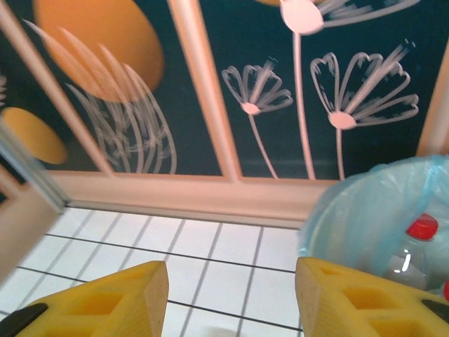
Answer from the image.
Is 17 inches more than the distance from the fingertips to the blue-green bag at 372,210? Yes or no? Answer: Yes
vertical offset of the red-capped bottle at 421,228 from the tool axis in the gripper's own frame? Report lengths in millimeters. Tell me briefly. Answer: It's 108 millimeters down in the gripper's frame.
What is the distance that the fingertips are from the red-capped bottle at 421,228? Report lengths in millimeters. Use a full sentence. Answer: The gap between the jaw tips and the red-capped bottle at 421,228 is about 280 millimeters.
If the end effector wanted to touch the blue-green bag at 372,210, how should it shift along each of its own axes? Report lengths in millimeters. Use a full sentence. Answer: Move the gripper 145 millimeters right, 86 millimeters down and 162 millimeters forward.
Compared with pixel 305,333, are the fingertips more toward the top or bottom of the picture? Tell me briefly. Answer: The fingertips are closer to the top edge than pixel 305,333.
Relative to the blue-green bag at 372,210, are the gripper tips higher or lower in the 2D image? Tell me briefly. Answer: In the 2D image, the gripper tips appear lower than the blue-green bag at 372,210.
